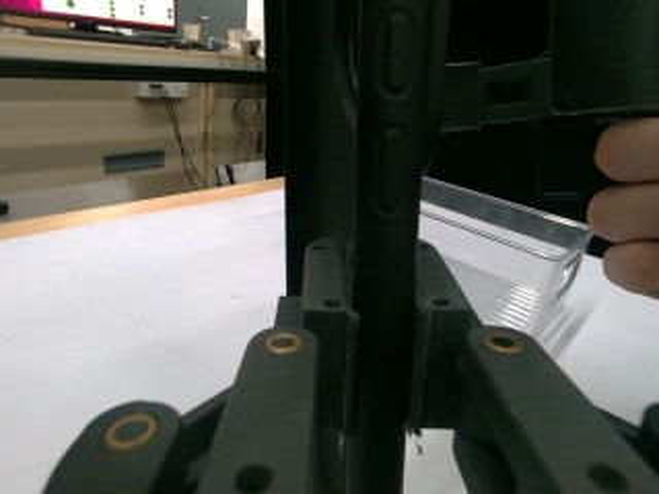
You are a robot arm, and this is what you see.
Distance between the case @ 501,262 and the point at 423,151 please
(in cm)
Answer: Around 28.8 centimeters.
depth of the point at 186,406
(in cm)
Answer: 23.5 centimeters from the camera.
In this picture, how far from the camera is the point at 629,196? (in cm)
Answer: The camera is 14.5 centimeters from the point at 629,196.
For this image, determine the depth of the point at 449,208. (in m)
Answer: I'd say 0.430 meters.
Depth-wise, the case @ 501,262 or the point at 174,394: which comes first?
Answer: The nearer one is the point at 174,394.
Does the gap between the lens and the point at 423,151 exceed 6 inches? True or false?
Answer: false
